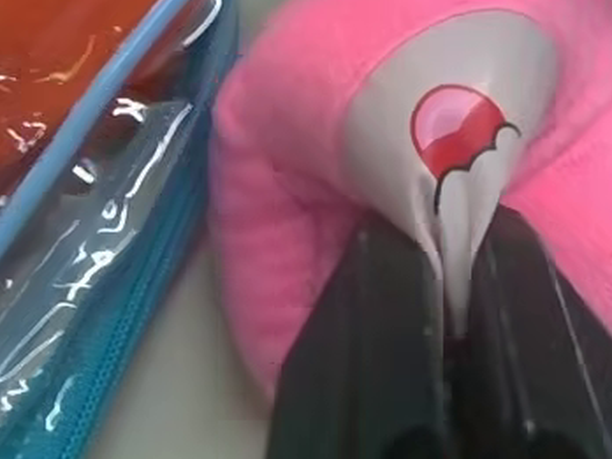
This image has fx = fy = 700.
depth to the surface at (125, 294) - 12.2 cm
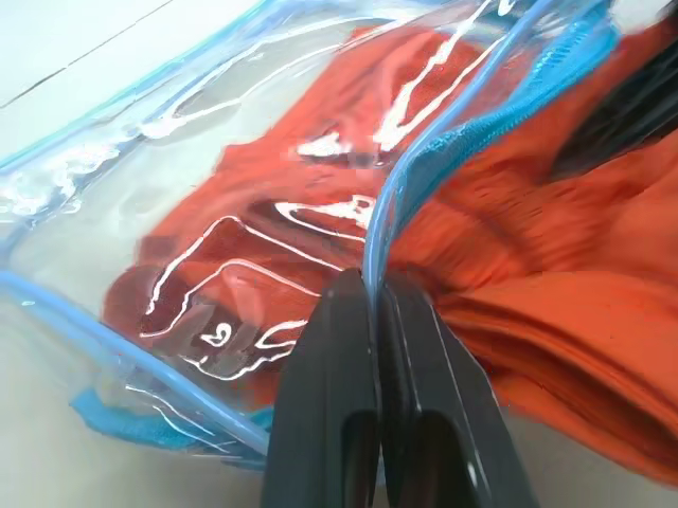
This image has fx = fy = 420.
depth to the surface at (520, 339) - 8.4 cm
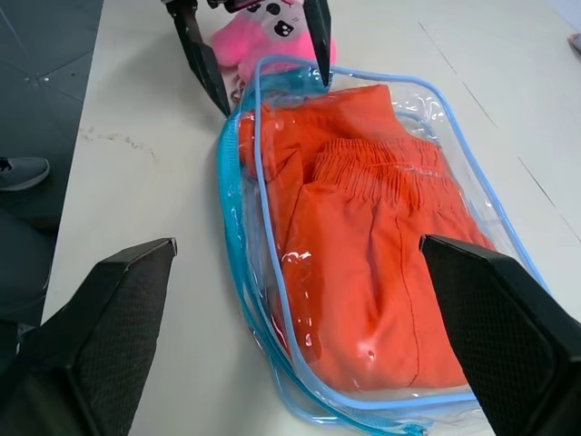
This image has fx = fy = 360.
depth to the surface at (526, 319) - 6.1 cm
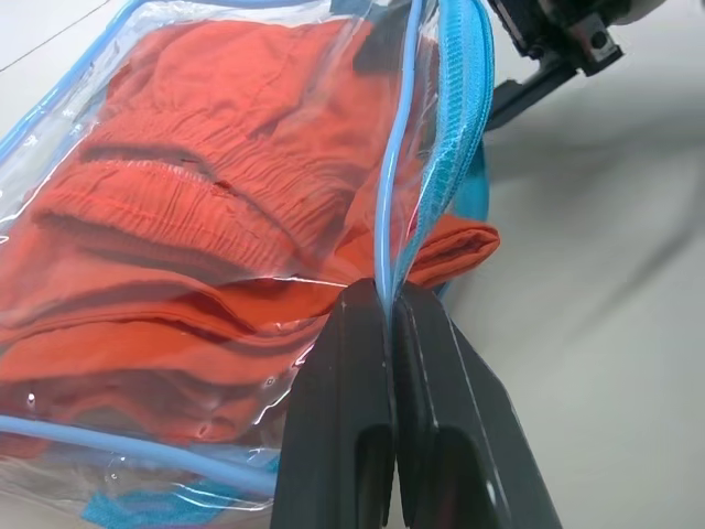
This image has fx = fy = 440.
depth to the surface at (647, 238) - 18.9 cm
